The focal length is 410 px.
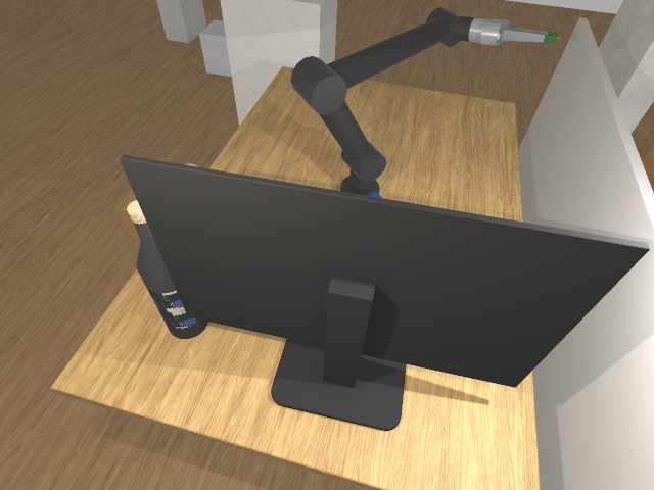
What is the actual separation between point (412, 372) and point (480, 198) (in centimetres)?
51.4

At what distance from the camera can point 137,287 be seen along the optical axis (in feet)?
2.72

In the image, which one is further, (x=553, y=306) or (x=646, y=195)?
(x=646, y=195)

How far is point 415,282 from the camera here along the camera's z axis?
1.613 ft

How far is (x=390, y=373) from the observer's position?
2.353 ft

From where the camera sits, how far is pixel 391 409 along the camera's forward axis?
676 millimetres

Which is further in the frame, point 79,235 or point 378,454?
point 79,235

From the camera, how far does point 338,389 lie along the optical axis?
0.70 metres

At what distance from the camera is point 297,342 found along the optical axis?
750mm

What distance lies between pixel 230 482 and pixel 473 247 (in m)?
1.21

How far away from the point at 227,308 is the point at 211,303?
2.7cm

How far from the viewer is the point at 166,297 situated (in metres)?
0.65

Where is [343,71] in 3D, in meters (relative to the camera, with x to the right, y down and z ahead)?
(0.031, -0.317, 0.752)

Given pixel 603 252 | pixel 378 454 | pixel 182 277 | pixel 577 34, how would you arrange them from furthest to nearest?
pixel 577 34 > pixel 378 454 > pixel 182 277 > pixel 603 252

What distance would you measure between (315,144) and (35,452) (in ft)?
4.31

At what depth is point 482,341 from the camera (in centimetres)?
55.5

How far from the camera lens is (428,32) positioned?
3.217 feet

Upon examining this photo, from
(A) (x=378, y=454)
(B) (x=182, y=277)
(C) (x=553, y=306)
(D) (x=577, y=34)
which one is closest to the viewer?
(C) (x=553, y=306)

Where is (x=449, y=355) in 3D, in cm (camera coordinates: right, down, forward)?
(17.9, 16.2, 60.3)

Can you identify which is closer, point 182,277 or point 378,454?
point 182,277

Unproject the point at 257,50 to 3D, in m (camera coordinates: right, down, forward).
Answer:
(-0.287, -0.798, 1.688)

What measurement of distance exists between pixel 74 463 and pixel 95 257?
0.86 metres

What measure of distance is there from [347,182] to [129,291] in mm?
542
